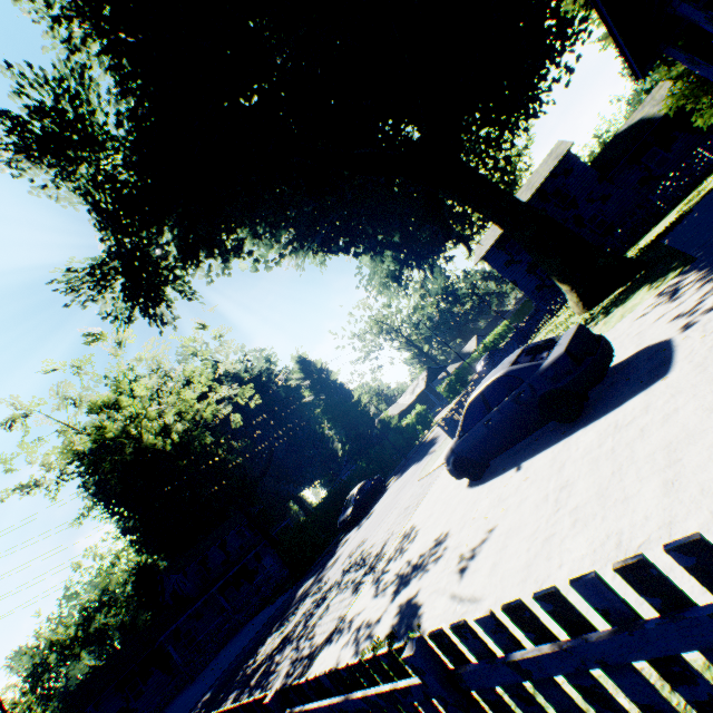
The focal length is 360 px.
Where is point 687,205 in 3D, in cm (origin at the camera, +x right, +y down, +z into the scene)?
(1624, -740, 1747)

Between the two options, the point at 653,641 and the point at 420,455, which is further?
the point at 420,455

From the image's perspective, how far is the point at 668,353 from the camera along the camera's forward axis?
5852 millimetres

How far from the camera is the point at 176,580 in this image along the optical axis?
3912 centimetres

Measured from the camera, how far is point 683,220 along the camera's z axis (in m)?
15.1

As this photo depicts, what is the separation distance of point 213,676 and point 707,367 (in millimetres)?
27708

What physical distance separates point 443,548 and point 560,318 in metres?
21.0

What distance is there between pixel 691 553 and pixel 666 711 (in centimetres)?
74

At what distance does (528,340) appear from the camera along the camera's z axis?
2789 centimetres

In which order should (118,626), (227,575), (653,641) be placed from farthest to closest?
1. (118,626)
2. (227,575)
3. (653,641)

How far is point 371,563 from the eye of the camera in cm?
1099

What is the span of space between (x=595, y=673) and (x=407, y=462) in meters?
28.8

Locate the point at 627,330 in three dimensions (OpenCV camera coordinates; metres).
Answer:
(6.71, -0.65, 8.81)

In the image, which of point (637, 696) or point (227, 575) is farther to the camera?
point (227, 575)

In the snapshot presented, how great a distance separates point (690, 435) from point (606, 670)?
3536 millimetres

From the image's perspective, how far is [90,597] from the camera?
62.0 metres

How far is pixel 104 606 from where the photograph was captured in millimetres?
65938

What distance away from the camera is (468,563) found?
5.68 metres

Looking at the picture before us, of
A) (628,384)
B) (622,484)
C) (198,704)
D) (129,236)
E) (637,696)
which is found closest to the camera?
(637,696)

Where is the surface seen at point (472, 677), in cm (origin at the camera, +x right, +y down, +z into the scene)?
(59, 164, 182)

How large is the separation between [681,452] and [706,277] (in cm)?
576

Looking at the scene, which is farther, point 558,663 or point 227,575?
point 227,575

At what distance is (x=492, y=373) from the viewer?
8.14 meters
